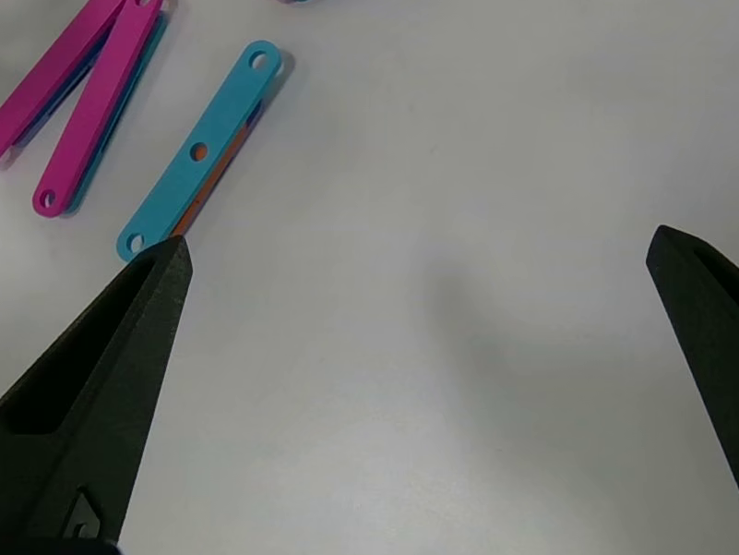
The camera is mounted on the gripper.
Camera-to-point at (198,224) range? Answer: roughly 0.278m
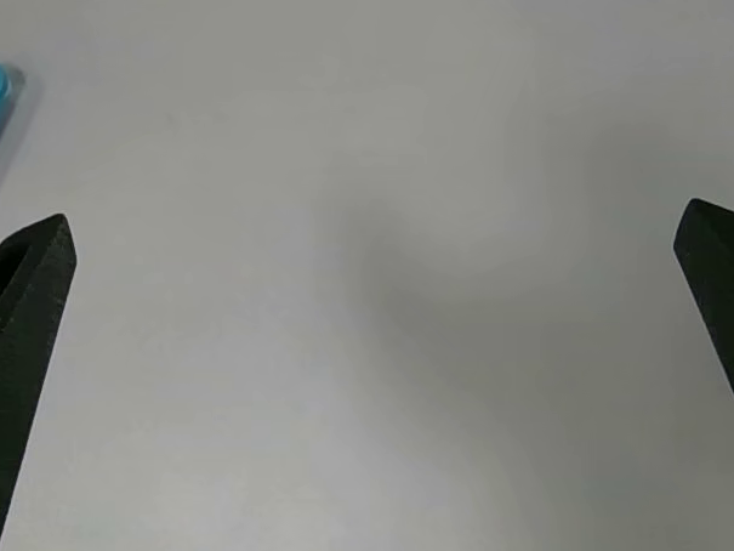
Camera-to-point at (637,23) range? Answer: roughly 0.287m
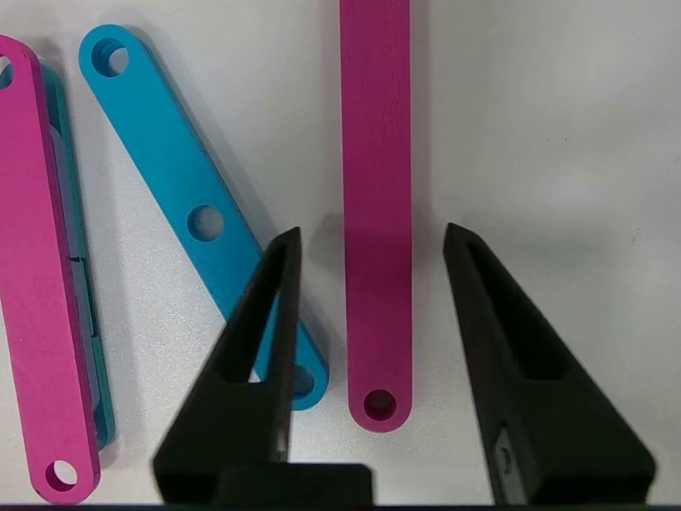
Camera-to-point at (64,103) range? Answer: roughly 0.131m
